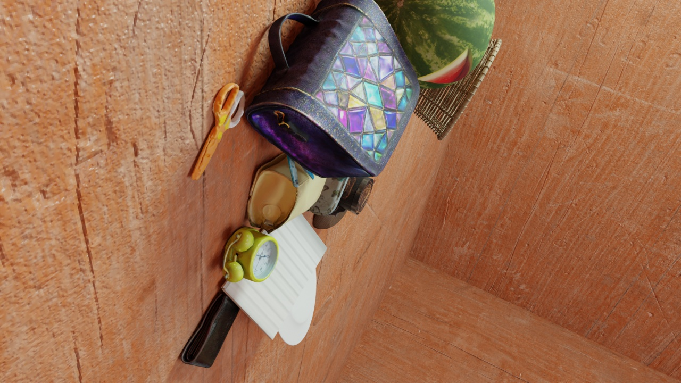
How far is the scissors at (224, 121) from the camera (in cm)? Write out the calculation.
Opposite edges: (227, 83), (197, 179)
Real span parallel to the image plane: about 12.2 cm
Apparent span = sqrt((227 - 197)^2 + (179 - 83)^2) = 101 px
Focal length: about 490 px
Depth = focal length * real span / apparent span = 490 * 12.2 / 101 = 59.2 cm
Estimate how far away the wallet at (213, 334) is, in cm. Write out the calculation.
Opposite edges: (230, 298), (190, 365)
Real span parallel to the image plane: about 12.9 cm
Apparent span = sqrt((230 - 190)^2 + (365 - 298)^2) = 78 px
Depth = focal length * real span / apparent span = 490 * 12.9 / 78 = 81.0 cm
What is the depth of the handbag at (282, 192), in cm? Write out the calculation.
Opposite edges: (296, 162), (258, 227)
Real span parallel to the image plane: about 12.2 cm
Apparent span = sqrt((296 - 258)^2 + (227 - 162)^2) = 75 px
Depth = focal length * real span / apparent span = 490 * 12.2 / 75 = 79.7 cm
